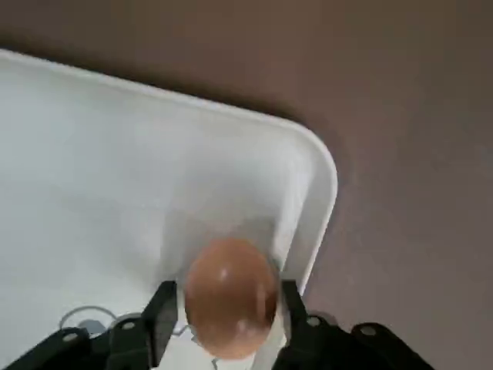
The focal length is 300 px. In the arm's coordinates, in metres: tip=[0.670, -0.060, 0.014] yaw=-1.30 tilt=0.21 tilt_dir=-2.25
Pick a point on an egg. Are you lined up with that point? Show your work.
Egg: at (232, 287)
Spot straight below the gripper: (231, 290)
Offset right in the picture: about 0.000 m
Offset up in the picture: about 0.015 m
Picture right, in the arm's axes = (cos(yaw), sin(yaw)) = (cos(-1.30), sin(-1.30)) = (0.267, -0.964)
Picture up, in the arm's axes = (-sin(yaw), cos(yaw)) = (0.964, 0.267)
Move = offset right * picture right + offset up * picture up = 0.000 * (0.267, -0.964) + 0.015 * (0.964, 0.267) = (0.014, 0.004) m
Goal = tip + move = (0.670, -0.060) + (0.014, 0.004) = (0.684, -0.056) m
Length of the move = sqrt(0.014^2 + 0.004^2) = 0.015 m
Lined up (within 0.02 m)? 0.015 < 0.02, so yes
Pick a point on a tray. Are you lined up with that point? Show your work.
Tray: at (124, 173)
Spot straight below the gripper: (231, 290)
Offset right in the picture: about -0.048 m
Offset up in the picture: about 0.063 m
Picture right, in the arm's axes = (cos(yaw), sin(yaw)) = (cos(-1.30), sin(-1.30)) = (0.267, -0.964)
Picture up, in the arm's axes = (-sin(yaw), cos(yaw)) = (0.964, 0.267)
Move = offset right * picture right + offset up * picture up = -0.048 * (0.267, -0.964) + 0.063 * (0.964, 0.267) = (0.048, 0.063) m
Goal = tip + move = (0.670, -0.060) + (0.048, 0.063) = (0.718, 0.003) m
Length of the move = sqrt(0.048^2 + 0.063^2) = 0.079 m
Lined up (within 0.02 m)? 0.079 >= 0.02, so no
